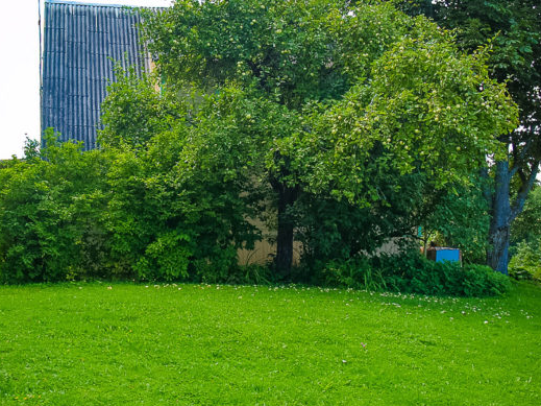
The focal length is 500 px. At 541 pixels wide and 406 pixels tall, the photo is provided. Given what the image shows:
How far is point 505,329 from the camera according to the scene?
868cm

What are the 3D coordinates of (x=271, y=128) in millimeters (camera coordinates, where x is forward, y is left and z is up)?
(10635, 15, 1553)

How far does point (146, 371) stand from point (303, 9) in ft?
30.2

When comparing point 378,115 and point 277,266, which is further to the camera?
point 277,266

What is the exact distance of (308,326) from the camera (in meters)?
7.46

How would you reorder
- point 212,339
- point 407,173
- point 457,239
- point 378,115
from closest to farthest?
point 212,339, point 378,115, point 407,173, point 457,239

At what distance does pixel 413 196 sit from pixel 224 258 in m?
4.65

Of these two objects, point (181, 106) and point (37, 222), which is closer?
point (37, 222)

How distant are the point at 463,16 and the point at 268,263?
357 inches

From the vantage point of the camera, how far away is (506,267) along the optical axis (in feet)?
58.0

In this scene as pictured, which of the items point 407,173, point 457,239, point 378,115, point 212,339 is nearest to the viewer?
point 212,339

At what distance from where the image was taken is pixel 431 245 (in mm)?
20027

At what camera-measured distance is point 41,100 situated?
1683cm

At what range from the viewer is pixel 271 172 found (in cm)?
1251

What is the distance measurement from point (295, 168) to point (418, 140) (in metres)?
2.46

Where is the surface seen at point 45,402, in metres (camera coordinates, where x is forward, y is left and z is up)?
(4.36, 2.05, -1.81)

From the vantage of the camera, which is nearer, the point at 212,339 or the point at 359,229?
the point at 212,339

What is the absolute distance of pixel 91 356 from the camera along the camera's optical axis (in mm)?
5628

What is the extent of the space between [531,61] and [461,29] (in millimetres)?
3171

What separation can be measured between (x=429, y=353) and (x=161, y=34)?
9562 millimetres

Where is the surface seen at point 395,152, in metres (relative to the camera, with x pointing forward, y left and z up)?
(10.52, -2.45, 1.01)

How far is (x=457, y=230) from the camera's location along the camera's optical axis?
13.8m

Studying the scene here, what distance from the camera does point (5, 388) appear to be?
4565 millimetres
